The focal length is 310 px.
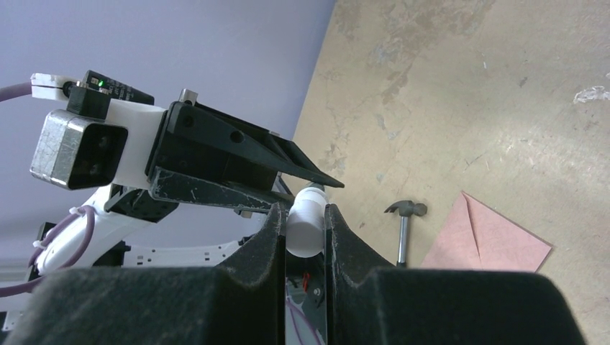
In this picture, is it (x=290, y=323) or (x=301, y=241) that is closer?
(x=301, y=241)

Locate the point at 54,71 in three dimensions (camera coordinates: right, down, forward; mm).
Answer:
(-484, -199, 582)

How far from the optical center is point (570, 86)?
0.290 metres

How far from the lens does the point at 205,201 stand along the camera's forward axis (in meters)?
0.217

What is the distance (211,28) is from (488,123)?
0.567 m

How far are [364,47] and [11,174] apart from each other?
2.442 feet

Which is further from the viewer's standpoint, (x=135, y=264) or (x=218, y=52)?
(x=218, y=52)

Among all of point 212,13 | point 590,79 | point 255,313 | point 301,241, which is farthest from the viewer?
point 212,13

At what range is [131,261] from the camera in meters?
0.491

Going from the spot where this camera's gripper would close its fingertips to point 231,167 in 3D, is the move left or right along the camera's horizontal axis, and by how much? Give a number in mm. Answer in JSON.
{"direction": "left", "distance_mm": 59}

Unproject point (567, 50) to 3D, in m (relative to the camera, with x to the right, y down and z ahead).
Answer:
(0.245, -0.120, 0.294)

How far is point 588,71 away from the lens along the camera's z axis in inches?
11.00

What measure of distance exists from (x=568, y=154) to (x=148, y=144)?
36.0cm

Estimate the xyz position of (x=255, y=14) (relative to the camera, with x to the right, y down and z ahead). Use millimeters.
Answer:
(-119, -351, 672)

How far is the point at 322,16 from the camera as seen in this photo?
0.725m

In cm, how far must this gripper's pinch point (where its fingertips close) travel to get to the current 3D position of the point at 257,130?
12.1

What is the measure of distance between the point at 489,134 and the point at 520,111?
0.038 meters

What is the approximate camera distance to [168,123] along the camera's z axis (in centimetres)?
20.8

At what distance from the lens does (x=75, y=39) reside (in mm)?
573

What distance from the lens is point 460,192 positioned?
0.379 m

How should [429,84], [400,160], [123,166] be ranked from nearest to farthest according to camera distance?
[123,166] < [429,84] < [400,160]

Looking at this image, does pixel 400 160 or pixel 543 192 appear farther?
pixel 400 160

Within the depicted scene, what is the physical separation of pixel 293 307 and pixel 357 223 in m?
0.283

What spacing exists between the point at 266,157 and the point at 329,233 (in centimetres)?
10.8

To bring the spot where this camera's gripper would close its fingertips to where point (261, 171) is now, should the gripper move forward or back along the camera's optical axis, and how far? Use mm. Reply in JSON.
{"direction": "forward", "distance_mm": 101}

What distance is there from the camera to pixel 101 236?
371 millimetres

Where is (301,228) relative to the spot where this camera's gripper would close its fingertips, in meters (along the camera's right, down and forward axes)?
(-0.002, -0.003, -0.010)
